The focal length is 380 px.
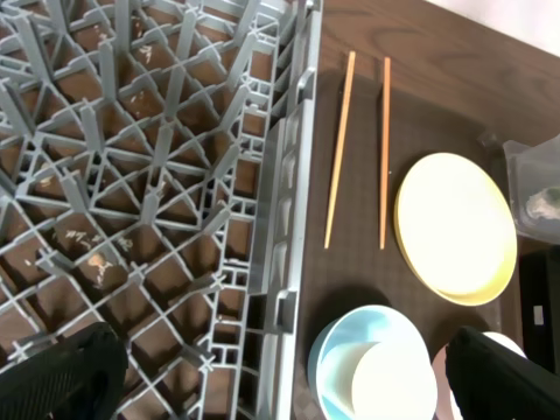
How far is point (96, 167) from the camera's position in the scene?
320 mm

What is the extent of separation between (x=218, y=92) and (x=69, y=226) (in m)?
0.19

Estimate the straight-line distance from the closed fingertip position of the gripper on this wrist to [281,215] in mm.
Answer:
220

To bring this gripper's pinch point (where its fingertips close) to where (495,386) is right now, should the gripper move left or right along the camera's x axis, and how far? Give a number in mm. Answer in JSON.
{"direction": "right", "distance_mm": 43}

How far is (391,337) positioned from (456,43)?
451 mm

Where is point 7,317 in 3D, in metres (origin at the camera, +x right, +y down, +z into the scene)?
(-0.200, 0.079, 0.277)

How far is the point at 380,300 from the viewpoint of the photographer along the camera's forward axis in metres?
0.41

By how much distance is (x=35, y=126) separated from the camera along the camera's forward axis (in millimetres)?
307

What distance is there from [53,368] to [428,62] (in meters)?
0.58

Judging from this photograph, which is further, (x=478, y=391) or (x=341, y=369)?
(x=341, y=369)

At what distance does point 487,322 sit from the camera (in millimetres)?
453

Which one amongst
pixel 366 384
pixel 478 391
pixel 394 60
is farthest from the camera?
pixel 394 60

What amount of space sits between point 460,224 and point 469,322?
11.8 cm

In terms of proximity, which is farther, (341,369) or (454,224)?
(454,224)

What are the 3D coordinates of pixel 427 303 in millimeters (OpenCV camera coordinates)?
(168, 107, 428)

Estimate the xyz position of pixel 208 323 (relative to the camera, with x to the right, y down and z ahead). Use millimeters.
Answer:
(-62, 99, 330)

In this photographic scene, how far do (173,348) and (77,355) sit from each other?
25.6 cm

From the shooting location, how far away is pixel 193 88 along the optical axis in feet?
1.22

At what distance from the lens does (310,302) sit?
37.7 cm

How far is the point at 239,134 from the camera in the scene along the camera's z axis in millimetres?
374

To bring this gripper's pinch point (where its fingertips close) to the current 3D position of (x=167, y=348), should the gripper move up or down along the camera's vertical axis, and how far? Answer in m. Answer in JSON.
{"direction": "down", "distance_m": 0.081}

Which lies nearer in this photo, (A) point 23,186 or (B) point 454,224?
(A) point 23,186

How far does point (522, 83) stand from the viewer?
23.67 inches

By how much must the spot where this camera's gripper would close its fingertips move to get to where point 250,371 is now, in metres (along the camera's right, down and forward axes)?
(-0.024, 0.098, 0.213)

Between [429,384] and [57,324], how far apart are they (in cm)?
30.0

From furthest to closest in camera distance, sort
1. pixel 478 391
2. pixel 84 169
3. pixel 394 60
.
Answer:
pixel 394 60 > pixel 84 169 > pixel 478 391

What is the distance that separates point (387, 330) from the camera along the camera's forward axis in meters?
0.37
